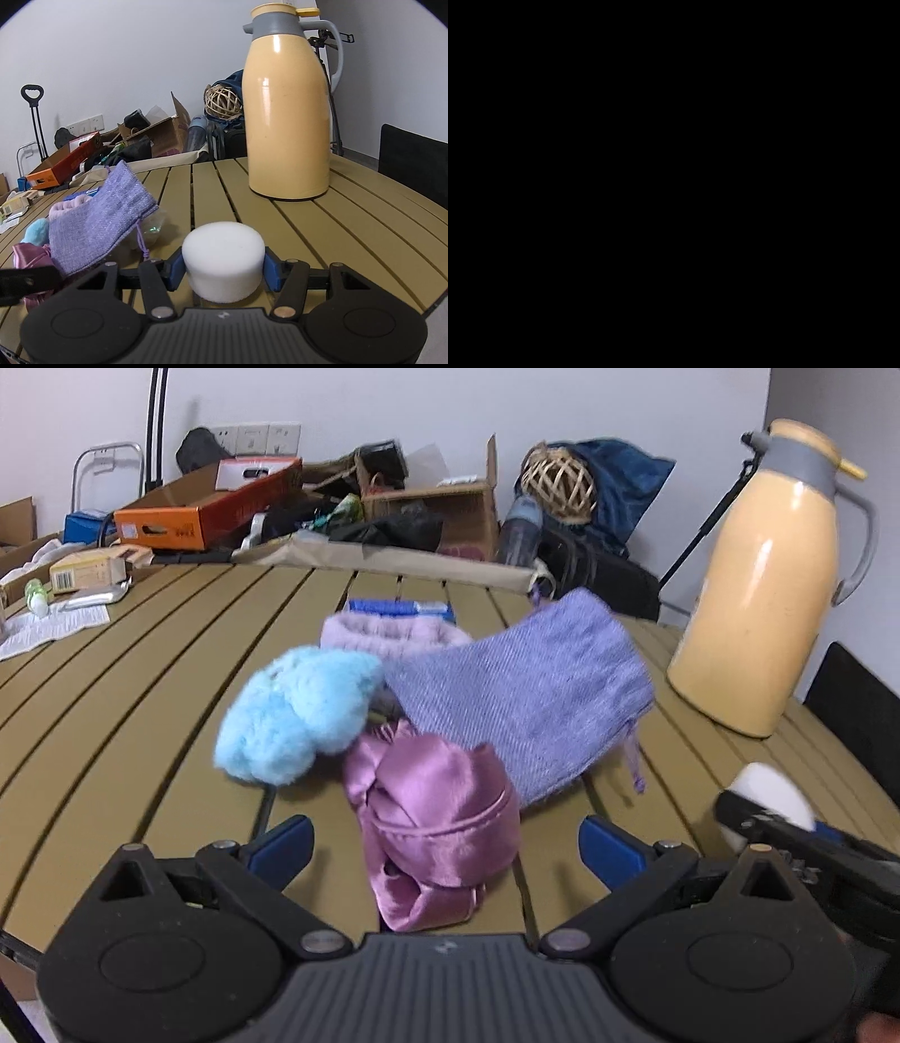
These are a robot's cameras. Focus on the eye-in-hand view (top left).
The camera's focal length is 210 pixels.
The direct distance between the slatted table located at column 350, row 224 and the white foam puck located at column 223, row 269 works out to 7.8 in.
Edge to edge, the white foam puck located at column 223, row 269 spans 1.8 in.
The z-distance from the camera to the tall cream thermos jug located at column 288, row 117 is 10.1 in.
